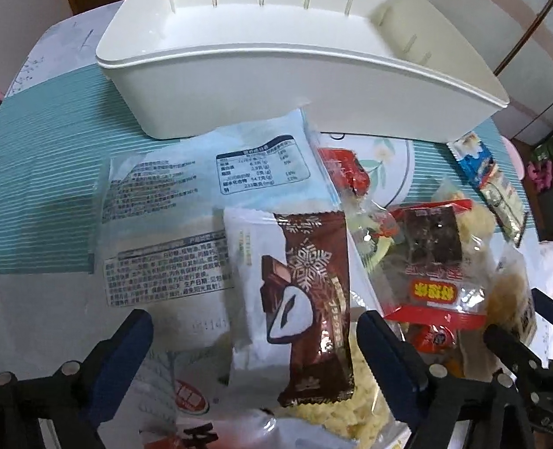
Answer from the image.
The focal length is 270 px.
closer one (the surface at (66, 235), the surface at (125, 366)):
the surface at (125, 366)
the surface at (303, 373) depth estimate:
0.09 m
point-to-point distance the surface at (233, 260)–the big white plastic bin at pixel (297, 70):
0.11 m
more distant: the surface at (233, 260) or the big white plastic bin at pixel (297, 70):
the big white plastic bin at pixel (297, 70)
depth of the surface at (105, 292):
0.11 m
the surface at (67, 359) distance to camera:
0.13 m
